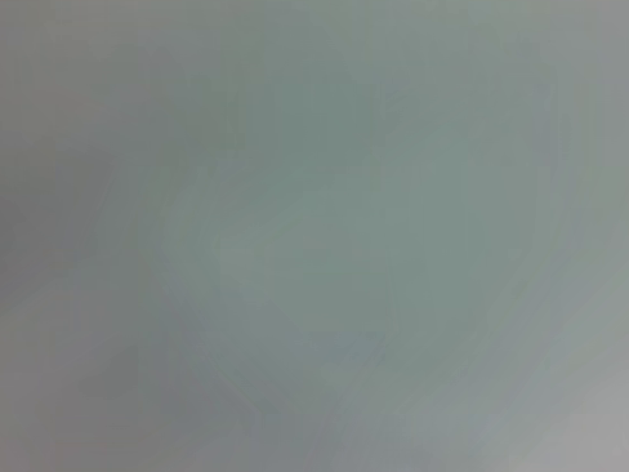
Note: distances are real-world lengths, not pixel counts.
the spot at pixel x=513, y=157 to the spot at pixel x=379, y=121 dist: 35 mm
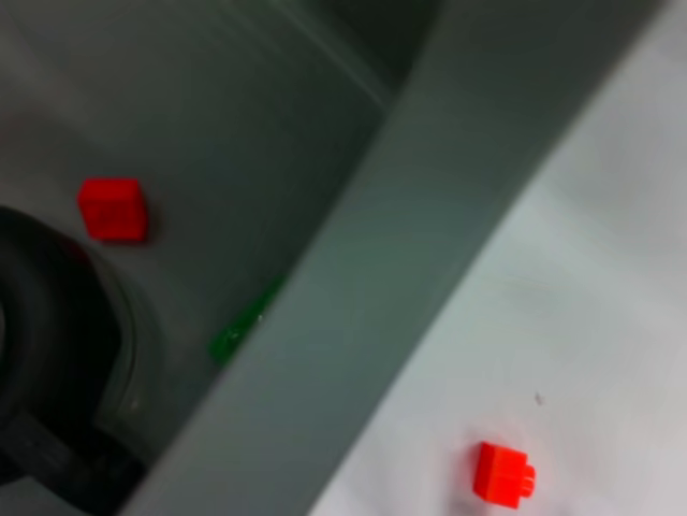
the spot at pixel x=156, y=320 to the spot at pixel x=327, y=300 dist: 160 mm
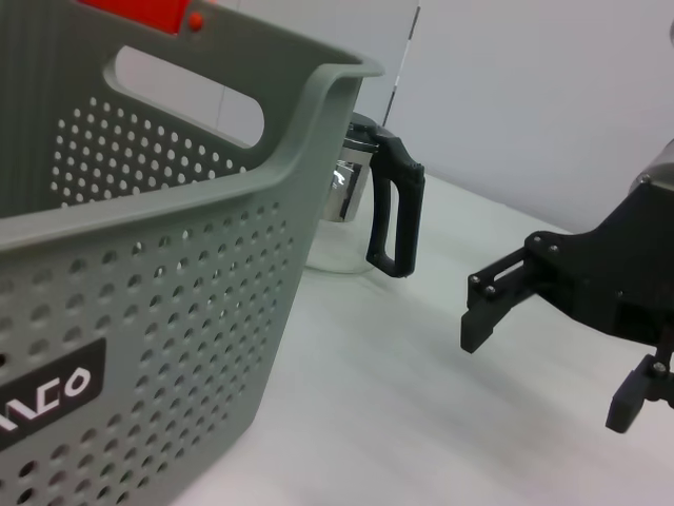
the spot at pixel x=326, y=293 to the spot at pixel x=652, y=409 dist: 246 mm
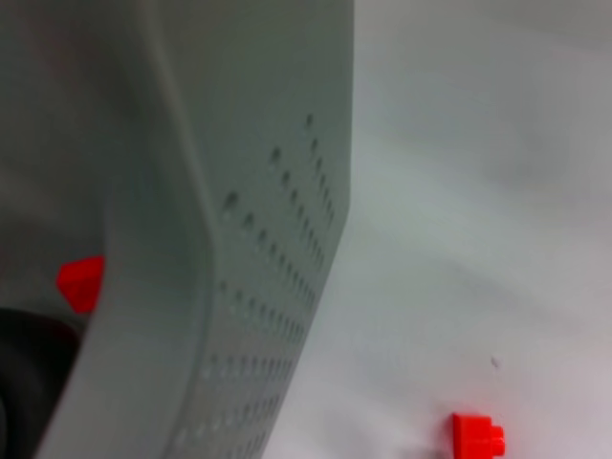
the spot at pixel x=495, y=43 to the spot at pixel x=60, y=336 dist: 178 mm
